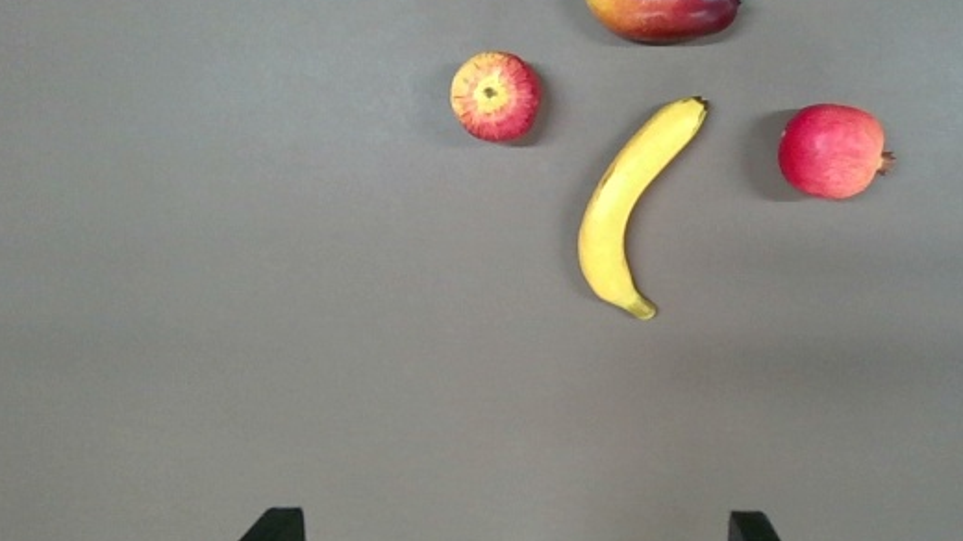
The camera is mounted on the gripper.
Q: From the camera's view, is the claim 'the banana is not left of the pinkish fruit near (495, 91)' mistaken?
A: no
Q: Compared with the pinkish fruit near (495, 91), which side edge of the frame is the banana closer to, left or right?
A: right
